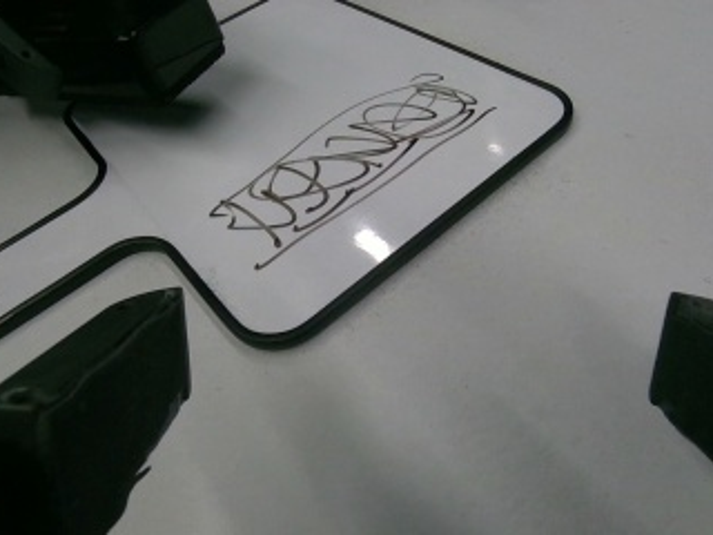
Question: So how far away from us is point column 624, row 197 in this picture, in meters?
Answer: 0.166 meters

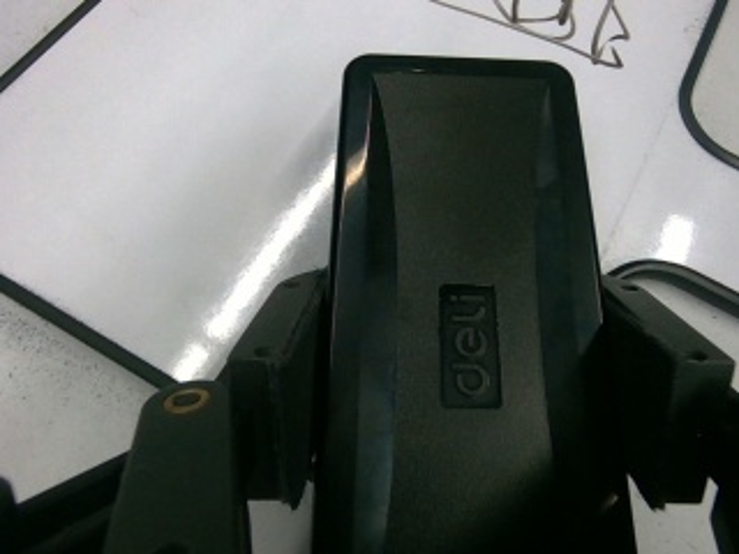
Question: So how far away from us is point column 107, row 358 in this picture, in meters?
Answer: 0.117 meters

